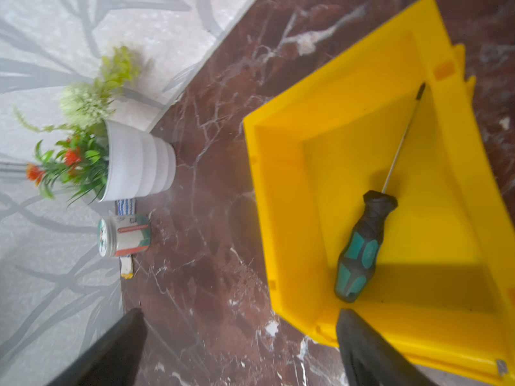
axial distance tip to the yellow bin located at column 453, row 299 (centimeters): 4
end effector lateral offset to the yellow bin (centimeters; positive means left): -14
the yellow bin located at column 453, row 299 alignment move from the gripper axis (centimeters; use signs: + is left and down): -14, 3
